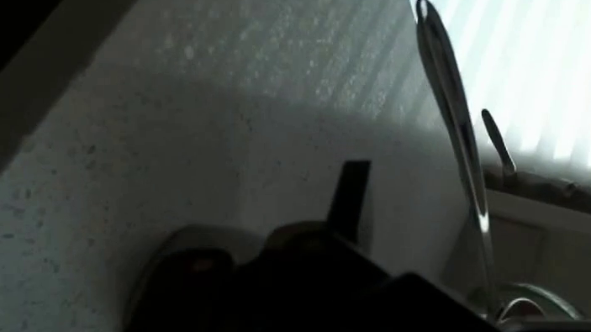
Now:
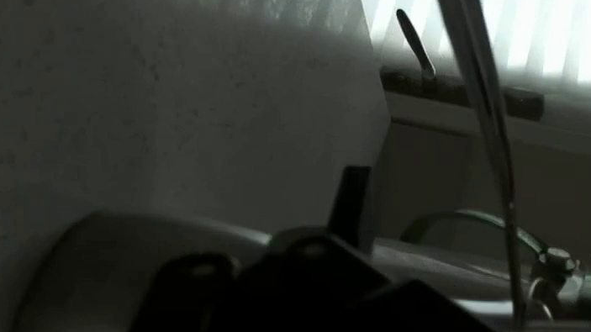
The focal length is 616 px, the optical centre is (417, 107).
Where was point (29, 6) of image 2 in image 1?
[169, 65]
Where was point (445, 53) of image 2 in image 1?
[526, 152]
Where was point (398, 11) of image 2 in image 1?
[483, 111]
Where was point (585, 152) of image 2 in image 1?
out of view
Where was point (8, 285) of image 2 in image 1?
[131, 260]
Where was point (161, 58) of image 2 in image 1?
[255, 114]
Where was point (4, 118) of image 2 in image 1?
[144, 137]
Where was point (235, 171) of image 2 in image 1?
[309, 220]
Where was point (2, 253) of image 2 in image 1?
[130, 234]
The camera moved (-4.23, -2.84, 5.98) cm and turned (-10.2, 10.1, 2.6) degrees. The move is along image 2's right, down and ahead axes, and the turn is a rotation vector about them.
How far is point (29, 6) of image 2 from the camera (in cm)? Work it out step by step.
In image 1: (169, 65)
Lens distortion: small
With the camera's turn undone = (169, 65) rotated by (10.2, -10.1, -2.6) degrees = (17, -42)
Shift in y = -42 - 6 = -48 px
Pixels from centre = -42 - 107 = -149 px
Depth = (focal length · move down - pixels from centre · move ahead) / shift = (616 · (-2.84) - (-149) · 5.98) / (-48) = (-1749.44 - (-891.02)) / (-48) = -858.42 / (-48) = 17.9 cm
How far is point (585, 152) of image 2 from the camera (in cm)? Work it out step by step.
In image 1: out of view, so can't triangulate
Depth ≈ 76.7 cm
